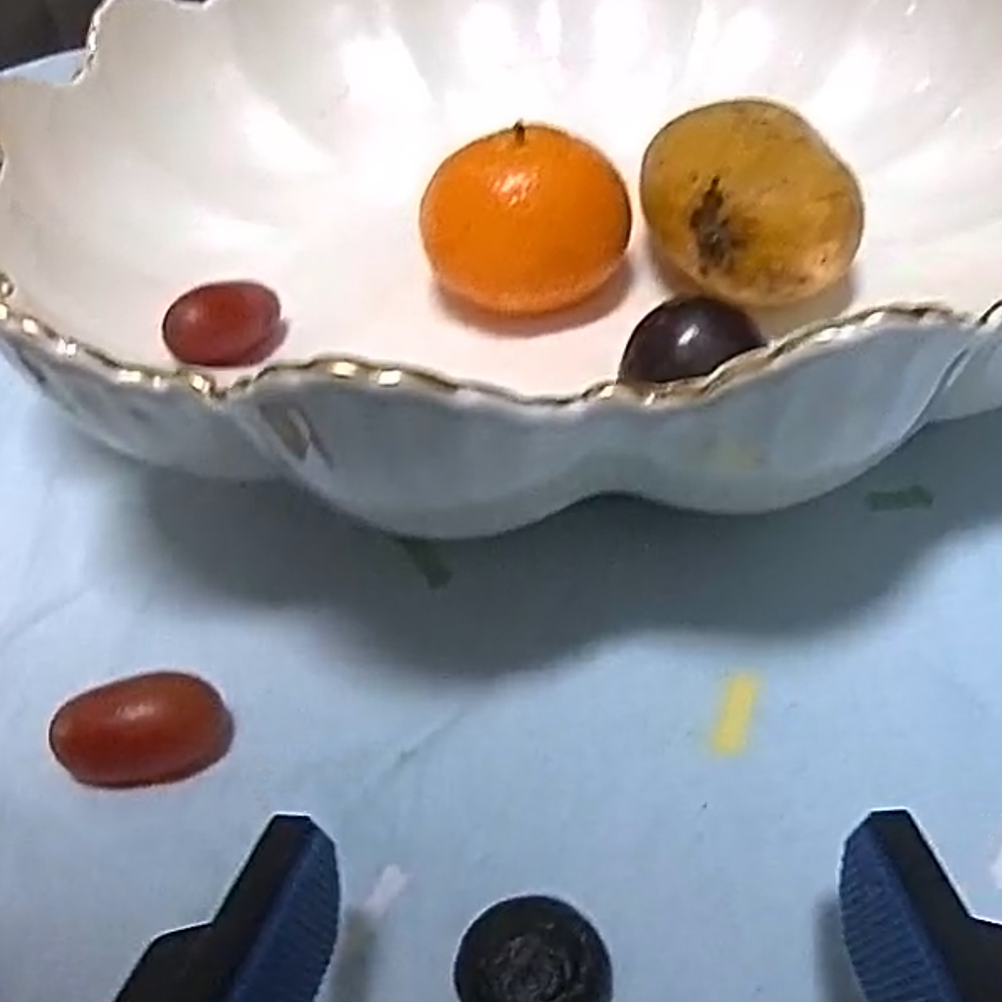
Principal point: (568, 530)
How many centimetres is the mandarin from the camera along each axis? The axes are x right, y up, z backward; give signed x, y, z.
(-1.4, 7.0, -20.6)
